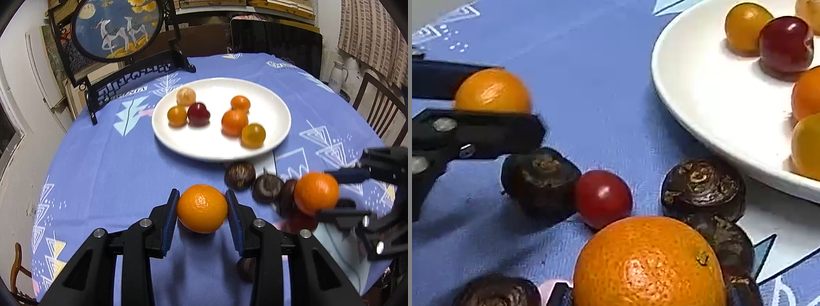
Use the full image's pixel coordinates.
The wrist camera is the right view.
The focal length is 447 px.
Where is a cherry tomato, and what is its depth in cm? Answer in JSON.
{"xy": [602, 198], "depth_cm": 21.2}
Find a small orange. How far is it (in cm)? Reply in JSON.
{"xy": [492, 91], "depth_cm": 16.9}
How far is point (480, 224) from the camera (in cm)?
23.6
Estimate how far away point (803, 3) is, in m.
0.32
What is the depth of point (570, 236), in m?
0.23
